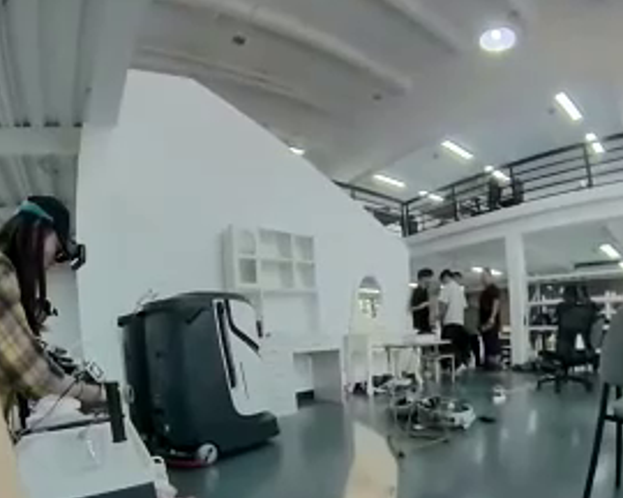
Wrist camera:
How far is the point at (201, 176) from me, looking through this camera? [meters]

around 3.623 m

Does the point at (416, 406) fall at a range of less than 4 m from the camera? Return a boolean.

true

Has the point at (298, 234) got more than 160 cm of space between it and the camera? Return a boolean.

true

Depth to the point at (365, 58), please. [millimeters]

around 6782 mm

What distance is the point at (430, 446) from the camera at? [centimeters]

around 182.8 cm

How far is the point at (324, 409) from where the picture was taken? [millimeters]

around 3166 mm

